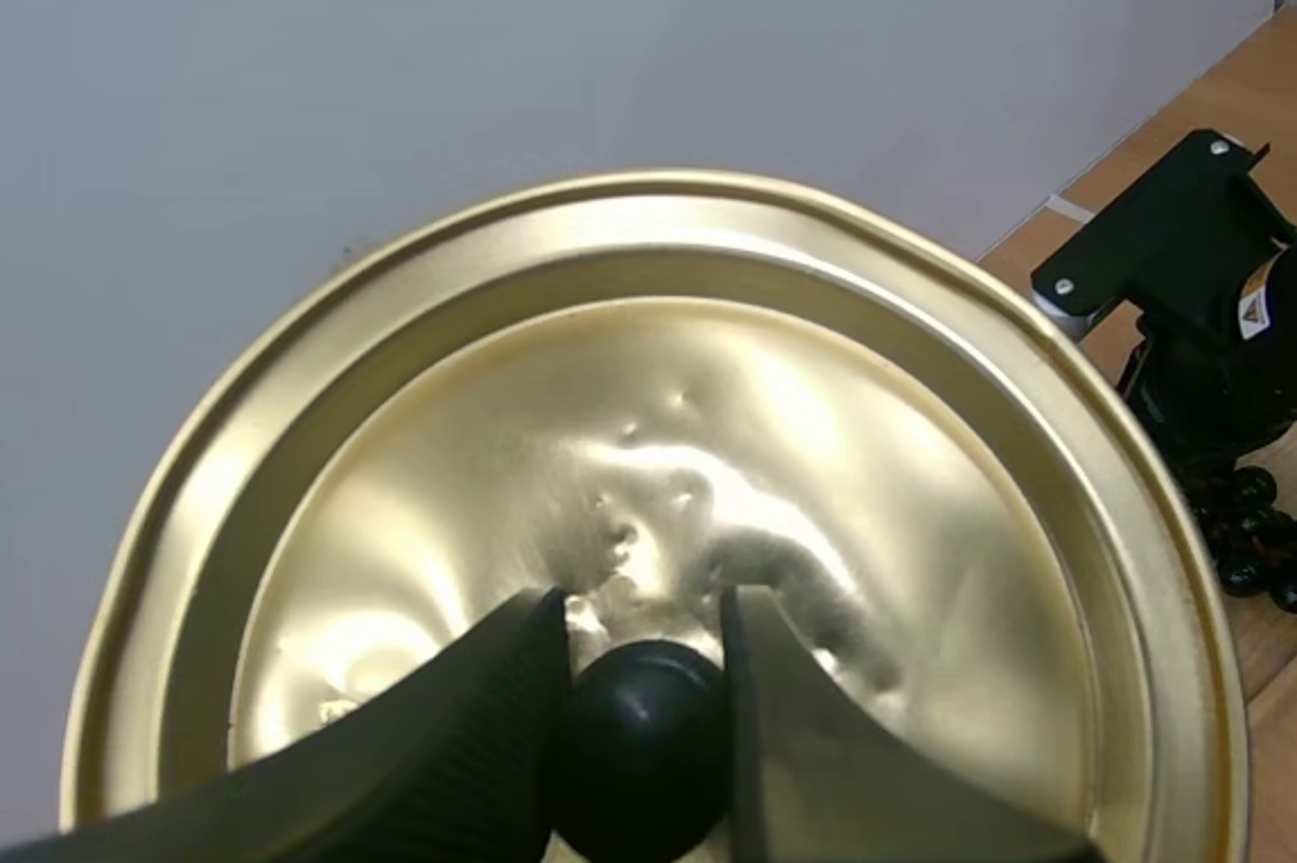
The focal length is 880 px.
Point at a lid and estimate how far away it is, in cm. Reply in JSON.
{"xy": [656, 391], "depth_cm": 14.2}
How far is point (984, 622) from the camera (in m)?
0.136
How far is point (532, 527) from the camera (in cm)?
13.7
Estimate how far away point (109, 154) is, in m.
0.284
